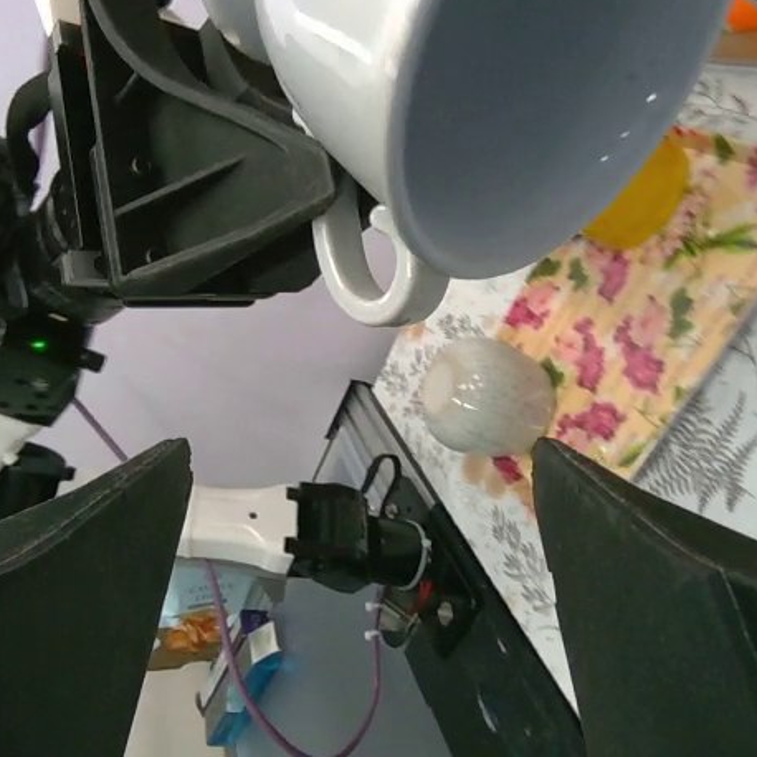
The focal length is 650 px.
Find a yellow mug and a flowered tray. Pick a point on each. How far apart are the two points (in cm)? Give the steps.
Yellow mug: at (650, 199), depth ≈ 45.7 cm
Flowered tray: at (627, 328), depth ≈ 47.3 cm
Difference across the image ≈ 9.1 cm
Depth difference = 47.3 - 45.7 = 1.6 cm
Straight-line distance = √(difference across the image² + depth difference²) = √(9.1² + 1.6²) = 9.2 cm
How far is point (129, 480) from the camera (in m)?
0.113
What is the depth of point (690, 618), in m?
0.076
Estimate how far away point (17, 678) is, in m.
0.075
